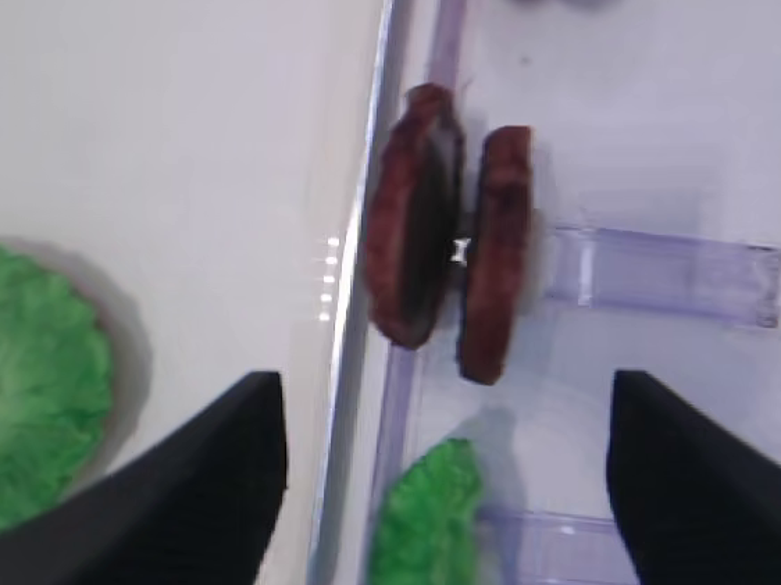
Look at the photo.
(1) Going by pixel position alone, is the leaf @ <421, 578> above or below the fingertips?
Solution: below
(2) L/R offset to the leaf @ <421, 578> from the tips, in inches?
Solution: 0.4 inches left
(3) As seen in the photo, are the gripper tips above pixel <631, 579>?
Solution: yes
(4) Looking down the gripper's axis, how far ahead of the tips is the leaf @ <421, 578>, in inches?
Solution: 4.0 inches
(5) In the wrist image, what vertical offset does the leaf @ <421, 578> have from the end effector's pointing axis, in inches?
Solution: 5.6 inches down
